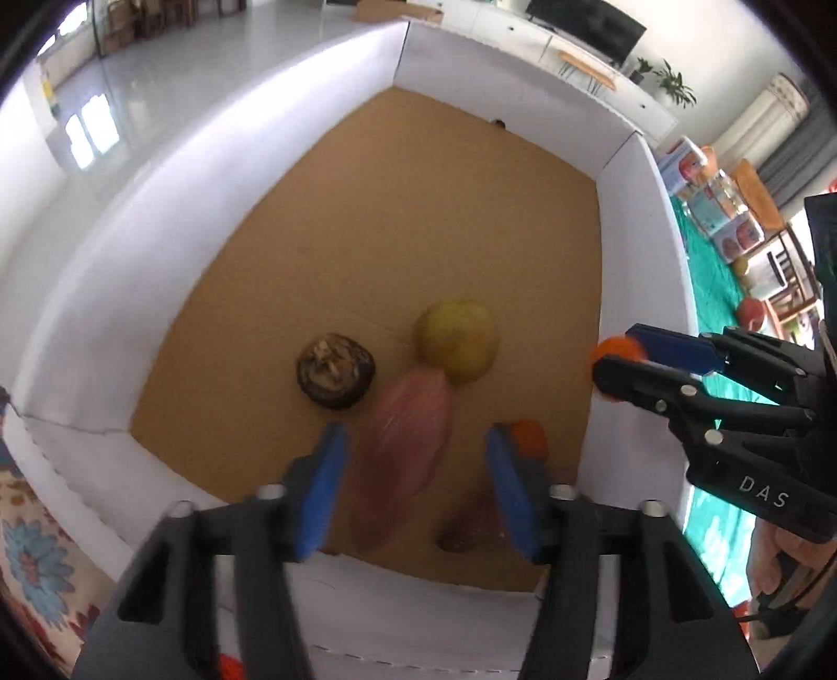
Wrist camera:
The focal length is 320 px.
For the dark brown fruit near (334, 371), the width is 4 centimetres.
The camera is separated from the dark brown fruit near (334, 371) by 17 centimetres.
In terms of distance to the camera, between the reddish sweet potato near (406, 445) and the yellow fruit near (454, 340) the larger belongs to the yellow fruit.
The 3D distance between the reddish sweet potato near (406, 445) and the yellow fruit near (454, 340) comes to 6 centimetres.
